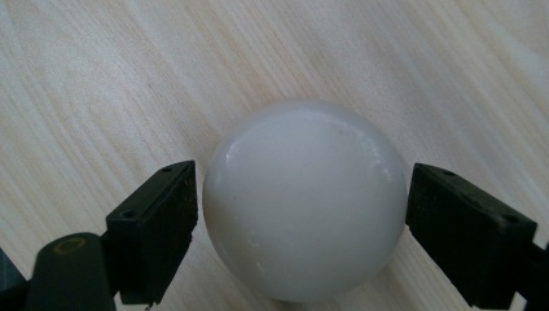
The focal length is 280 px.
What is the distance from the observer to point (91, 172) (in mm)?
119

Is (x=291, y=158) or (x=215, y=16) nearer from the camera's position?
(x=291, y=158)

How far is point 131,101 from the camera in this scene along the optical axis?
117 mm

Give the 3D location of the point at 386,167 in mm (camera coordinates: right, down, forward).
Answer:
(31, 3, 76)

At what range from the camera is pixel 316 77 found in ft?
0.382

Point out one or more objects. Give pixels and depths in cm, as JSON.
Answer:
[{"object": "glossy white ball", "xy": [304, 207], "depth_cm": 7.5}]

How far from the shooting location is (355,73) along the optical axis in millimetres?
116

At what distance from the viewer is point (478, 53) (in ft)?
0.381

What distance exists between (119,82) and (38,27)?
3.9 cm

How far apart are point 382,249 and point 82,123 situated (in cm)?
12.4

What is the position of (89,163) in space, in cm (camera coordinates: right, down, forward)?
(-7.8, 0.3, 11.9)

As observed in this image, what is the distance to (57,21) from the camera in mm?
114

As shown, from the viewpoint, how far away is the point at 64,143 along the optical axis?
0.118 meters

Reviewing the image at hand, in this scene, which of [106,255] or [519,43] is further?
[519,43]

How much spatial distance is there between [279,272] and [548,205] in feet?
0.417

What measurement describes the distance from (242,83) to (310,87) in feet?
0.092

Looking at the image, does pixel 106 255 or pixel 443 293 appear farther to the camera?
pixel 443 293

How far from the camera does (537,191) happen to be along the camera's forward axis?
0.399 feet
